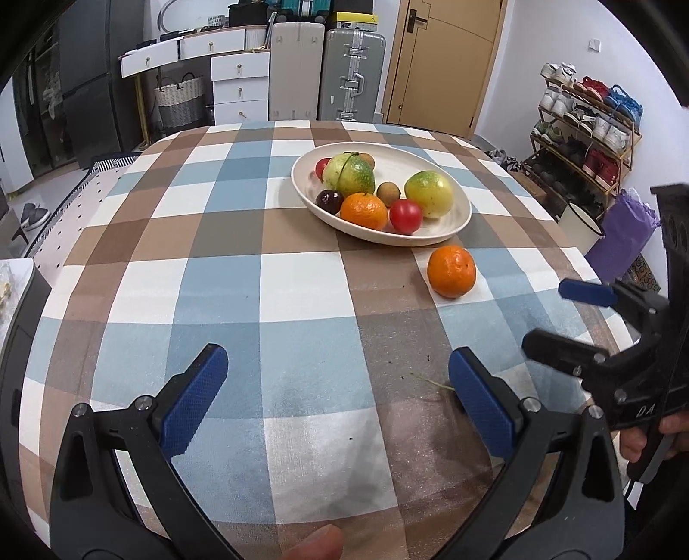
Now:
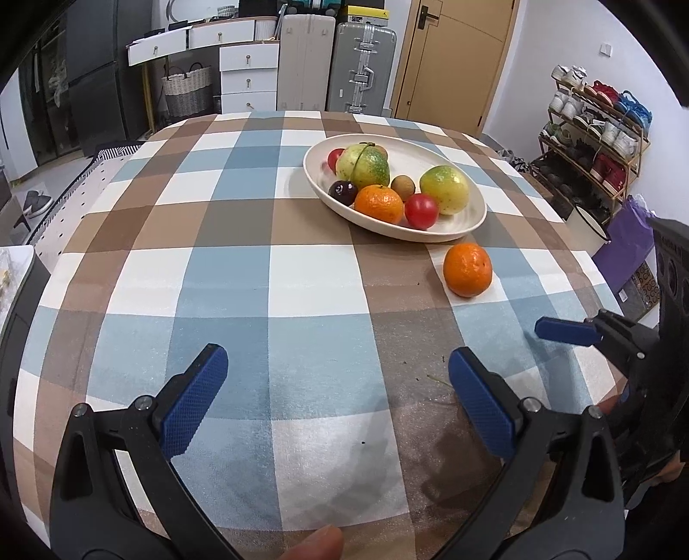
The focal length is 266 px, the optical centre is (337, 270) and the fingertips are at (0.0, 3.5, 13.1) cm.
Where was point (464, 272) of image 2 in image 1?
[447, 273]
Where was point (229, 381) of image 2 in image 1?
[228, 381]
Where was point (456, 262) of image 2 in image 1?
[439, 265]
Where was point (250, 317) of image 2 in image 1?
[243, 323]
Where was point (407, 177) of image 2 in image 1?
[392, 184]
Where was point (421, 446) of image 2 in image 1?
[408, 442]
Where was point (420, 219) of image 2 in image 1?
[405, 224]
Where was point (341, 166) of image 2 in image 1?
[327, 176]
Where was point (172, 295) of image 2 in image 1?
[169, 304]
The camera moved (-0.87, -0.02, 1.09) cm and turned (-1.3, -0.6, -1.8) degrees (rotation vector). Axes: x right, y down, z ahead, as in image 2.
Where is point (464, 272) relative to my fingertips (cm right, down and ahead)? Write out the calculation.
Same point in image 1: (447, 273)
Lens distortion: too large to triangulate
Depth by eye ≈ 20.0 cm
Right of the camera ≈ 10.5 cm
Down from the camera ≈ 0.2 cm
Offset = (right, down, depth) - fingertips = (10.5, 0.2, 20.0) - (0.0, 3.5, 13.1) = (10.5, -3.3, 6.9) cm
Would closing now pinch that exact spot? no
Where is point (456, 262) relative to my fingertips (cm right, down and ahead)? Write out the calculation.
Same point in image 1: (439, 265)
Lens distortion: too large to triangulate
Depth by eye ≈ 20.6 cm
Right of the camera ≈ 10.0 cm
Down from the camera ≈ -0.6 cm
Offset = (right, down, depth) - fingertips = (10.0, -0.6, 20.6) - (0.0, 3.5, 13.1) = (10.0, -4.1, 7.5) cm
Would closing now pinch that exact spot? no
